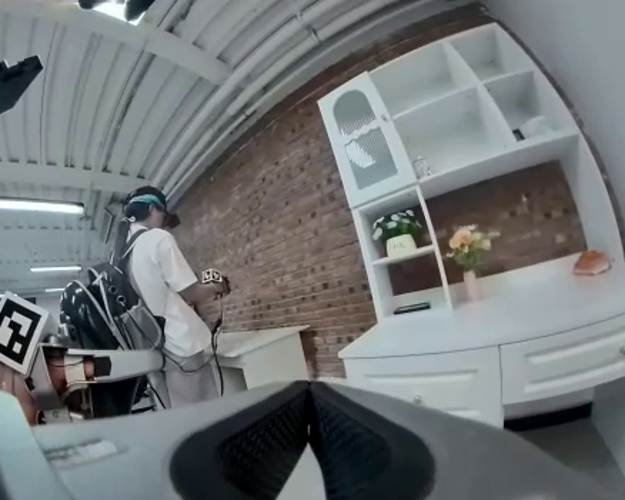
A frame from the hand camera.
How far away does point column 194, row 203 sit from the point where this was shot, in metres?
Answer:
2.33
How far from the camera would you say point column 510, row 266 is, in metres?
Answer:
0.79
what's the real distance point column 226, row 266 to point column 186, row 277
Measure in metres.
Answer:
1.21
How far is point column 226, row 266 from me, looking through this camera, in metres?
Answer:
1.93
Check whether point column 151, row 113 lies at a greater depth than point column 477, row 366. Yes or no?
Answer:
Yes.
Please report the distance between the lens and point column 270, row 113. Measure in metres.
Answer:
1.73
Could you estimate how far point column 186, row 277 is from the camera, in metres?
Answer:
0.76
What's the as-the-crow-flies distance from point column 194, row 203 to point column 510, row 266, in metres?
Answer:
2.82
